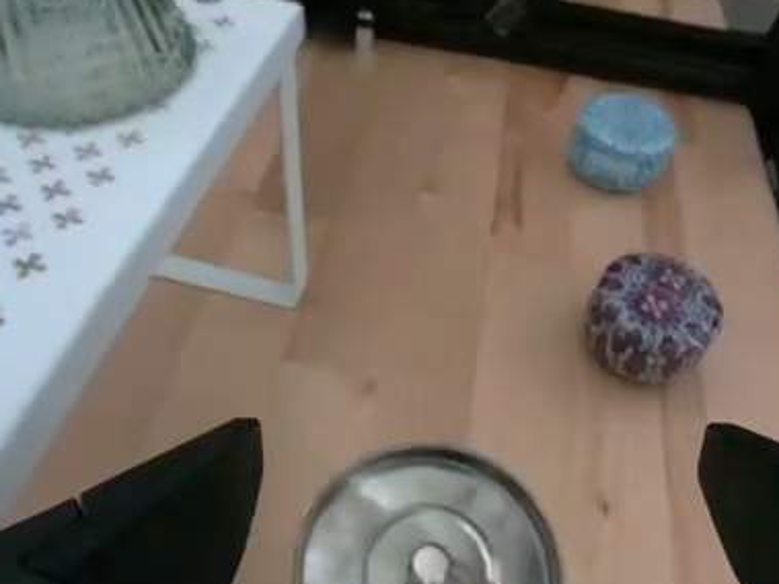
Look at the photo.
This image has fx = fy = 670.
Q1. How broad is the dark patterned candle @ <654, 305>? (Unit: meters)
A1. 0.059

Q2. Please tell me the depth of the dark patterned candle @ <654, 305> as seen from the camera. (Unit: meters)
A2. 0.321

